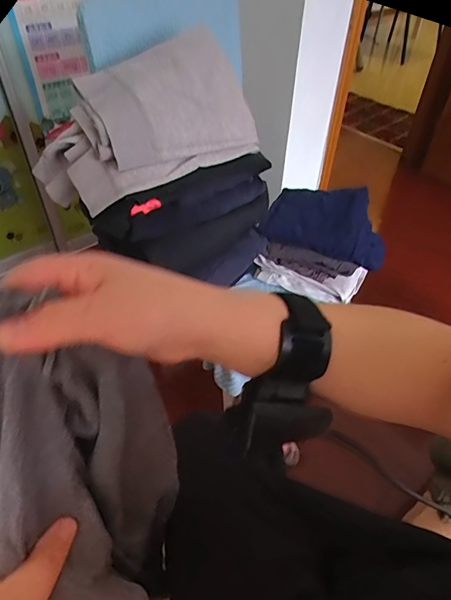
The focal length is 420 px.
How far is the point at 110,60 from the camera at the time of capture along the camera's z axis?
2.574 ft

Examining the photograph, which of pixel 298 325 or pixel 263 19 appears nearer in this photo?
pixel 298 325

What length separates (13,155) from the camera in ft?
4.360

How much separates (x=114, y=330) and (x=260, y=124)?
4.729 feet

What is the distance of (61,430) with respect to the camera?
0.804 feet

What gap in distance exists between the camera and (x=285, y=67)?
1219 mm

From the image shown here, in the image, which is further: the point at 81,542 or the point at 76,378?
the point at 81,542

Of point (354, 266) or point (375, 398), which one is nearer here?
point (375, 398)

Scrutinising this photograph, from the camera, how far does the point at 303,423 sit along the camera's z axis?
0.273m

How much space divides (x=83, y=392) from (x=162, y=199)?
51.1 cm

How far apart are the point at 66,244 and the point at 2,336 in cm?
157.1

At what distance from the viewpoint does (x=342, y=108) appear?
1.463m

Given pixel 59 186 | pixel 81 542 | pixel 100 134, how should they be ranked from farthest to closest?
pixel 59 186 > pixel 100 134 > pixel 81 542

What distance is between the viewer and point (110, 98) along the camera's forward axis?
2.253 feet

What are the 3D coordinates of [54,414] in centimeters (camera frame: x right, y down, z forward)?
(-9.7, 6.5, 23.6)

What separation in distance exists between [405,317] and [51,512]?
0.909 feet

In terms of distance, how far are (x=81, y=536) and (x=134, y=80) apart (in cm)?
66.8

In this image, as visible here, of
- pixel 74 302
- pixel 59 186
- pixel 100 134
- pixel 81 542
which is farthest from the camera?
pixel 59 186

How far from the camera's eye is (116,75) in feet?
2.333

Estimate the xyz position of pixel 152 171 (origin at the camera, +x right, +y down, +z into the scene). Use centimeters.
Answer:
(-11.6, -20.4, 67.0)

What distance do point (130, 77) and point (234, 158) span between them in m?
0.214

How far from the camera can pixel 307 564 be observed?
41.9 cm

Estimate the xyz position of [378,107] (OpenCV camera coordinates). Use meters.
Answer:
(0.595, -0.746, 1.630)
